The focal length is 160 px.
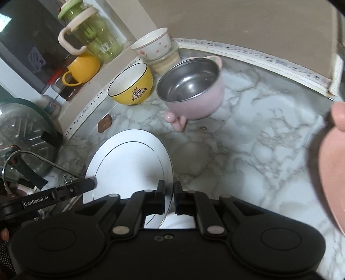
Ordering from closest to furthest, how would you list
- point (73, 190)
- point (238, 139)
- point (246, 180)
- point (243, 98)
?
point (73, 190) → point (246, 180) → point (238, 139) → point (243, 98)

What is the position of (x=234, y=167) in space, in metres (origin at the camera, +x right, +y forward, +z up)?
(0.098, 0.225, -0.033)

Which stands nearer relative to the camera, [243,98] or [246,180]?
[246,180]

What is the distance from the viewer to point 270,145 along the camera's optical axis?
211 mm

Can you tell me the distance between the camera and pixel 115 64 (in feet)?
1.37

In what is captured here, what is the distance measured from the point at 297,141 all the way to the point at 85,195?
32.3 cm

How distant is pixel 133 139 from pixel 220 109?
7.14 inches

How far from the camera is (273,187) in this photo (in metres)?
0.18

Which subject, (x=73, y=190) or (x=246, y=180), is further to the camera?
(x=246, y=180)

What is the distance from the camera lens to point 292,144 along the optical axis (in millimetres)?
193

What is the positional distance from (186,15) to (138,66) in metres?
0.20

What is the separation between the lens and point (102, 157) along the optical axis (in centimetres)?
21.1

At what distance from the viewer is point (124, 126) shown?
405mm

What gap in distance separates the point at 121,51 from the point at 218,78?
1.115 ft

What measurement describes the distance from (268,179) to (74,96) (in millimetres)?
528

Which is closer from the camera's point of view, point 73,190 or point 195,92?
point 73,190

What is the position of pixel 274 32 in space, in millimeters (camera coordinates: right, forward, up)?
(159, 154, 173)

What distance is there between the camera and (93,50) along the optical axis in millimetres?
372

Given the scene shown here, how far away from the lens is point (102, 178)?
20.0 centimetres

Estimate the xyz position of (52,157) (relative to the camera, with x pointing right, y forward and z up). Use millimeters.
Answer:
(-378, 421, -38)

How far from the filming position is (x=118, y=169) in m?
0.20

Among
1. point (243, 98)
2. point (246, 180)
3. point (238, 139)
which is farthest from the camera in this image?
point (243, 98)

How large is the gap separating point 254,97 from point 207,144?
132 millimetres
